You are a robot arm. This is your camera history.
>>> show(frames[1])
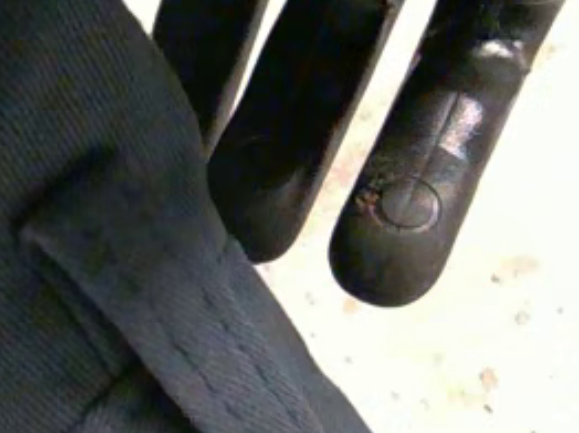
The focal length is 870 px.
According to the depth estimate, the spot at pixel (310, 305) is 655 mm from the camera.
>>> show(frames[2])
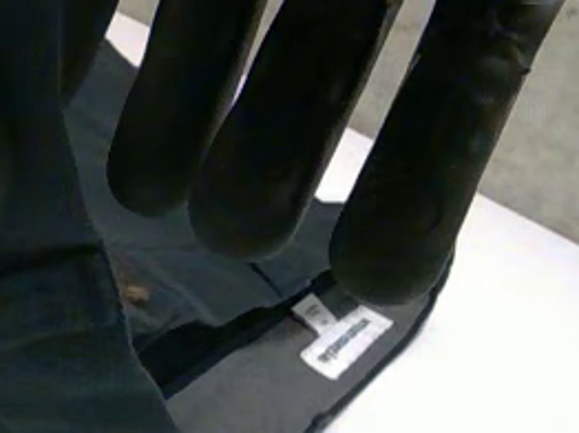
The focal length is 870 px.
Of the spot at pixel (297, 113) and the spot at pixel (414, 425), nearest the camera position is the spot at pixel (297, 113).
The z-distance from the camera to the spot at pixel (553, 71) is 667 mm.
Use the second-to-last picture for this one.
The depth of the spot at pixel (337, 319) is 650 mm.
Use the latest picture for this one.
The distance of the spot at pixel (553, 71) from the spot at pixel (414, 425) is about 392 mm.
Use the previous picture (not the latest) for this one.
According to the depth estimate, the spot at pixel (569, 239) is 637 mm from the camera.
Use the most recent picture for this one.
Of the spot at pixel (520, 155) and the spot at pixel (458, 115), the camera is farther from the spot at pixel (520, 155).
